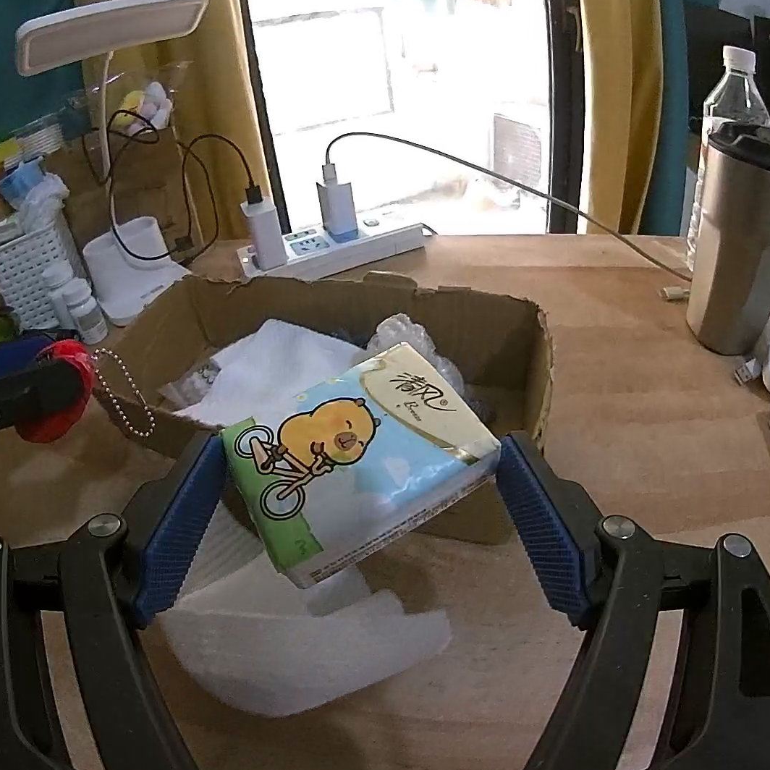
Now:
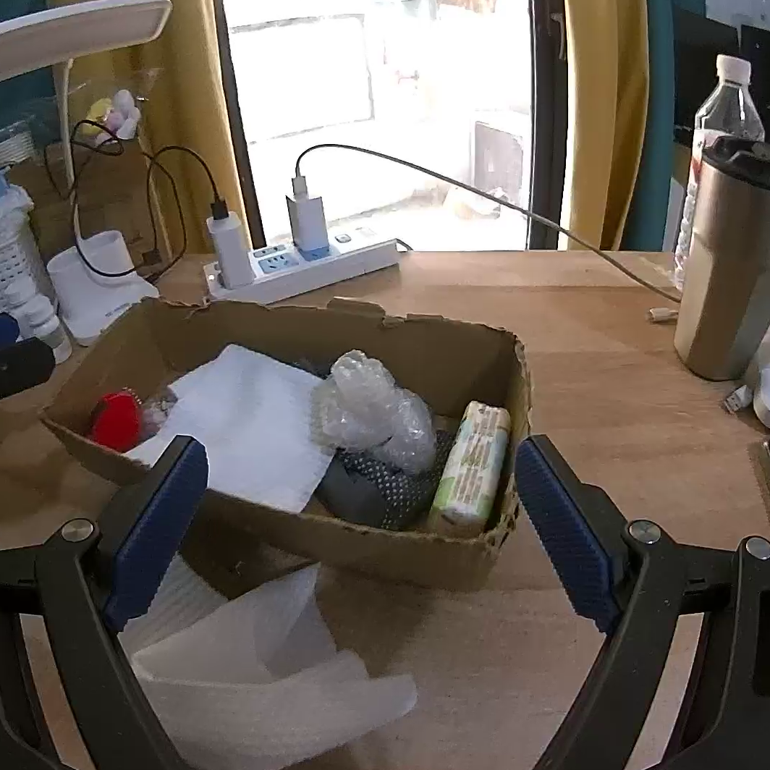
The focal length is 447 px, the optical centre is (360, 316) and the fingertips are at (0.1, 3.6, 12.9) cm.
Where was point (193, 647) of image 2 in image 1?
[241, 587]
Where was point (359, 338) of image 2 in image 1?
[394, 308]
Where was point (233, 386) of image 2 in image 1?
[274, 355]
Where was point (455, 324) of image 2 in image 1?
[483, 295]
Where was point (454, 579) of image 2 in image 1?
[484, 532]
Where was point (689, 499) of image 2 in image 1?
[701, 460]
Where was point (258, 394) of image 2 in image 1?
[299, 362]
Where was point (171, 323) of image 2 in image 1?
[212, 298]
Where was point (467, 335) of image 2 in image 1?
[494, 304]
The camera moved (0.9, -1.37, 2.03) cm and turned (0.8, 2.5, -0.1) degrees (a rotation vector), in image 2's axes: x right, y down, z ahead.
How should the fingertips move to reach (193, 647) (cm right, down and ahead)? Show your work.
Match in image 1: (241, 587)
Lens distortion: too large to triangulate
Depth by eye ≈ 13.3 cm
Right of the camera ≈ -6.7 cm
Down from the camera ≈ 13.3 cm
Offset = (right, down, depth) - fingertips = (-6.7, 13.3, 13.3) - (0.1, 3.6, 12.9) = (-6.8, 9.7, 0.4) cm
If I closed now, would that point be between the fingertips? no
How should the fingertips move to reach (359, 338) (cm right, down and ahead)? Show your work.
Match in image 1: (394, 308)
Lens distortion: small
Corrected for the turn = (394, 308) rotated by (-0.8, -2.5, 0.1) degrees = (374, 314)
Disparity in y = 314 - 338 = -24 px
Pixels from centre = 314 - 316 = -2 px
Depth = (focal length * move down - pixels from centre * move ahead) / disparity = (447 * (-1.37) - (-2) * 2.03) / (-24) = (-612.39 - (-4.06)) / (-24) = -608.33 / (-24) = 25.3 cm
Right of the camera = (x - centre x) * depth / focal length = (359 - 360) * 25.3 / 447 = -0.1 cm
Down from the camera = (y - centre y) * depth / focal length = (338 - 316) * 25.3 / 447 = 1.2 cm
Offset = (right, down, depth) - fingertips = (-0.1, 1.2, 25.3) - (0.1, 3.6, 12.9) = (-0.2, -2.4, 12.4) cm
If I closed now, would that point be between the fingertips? no
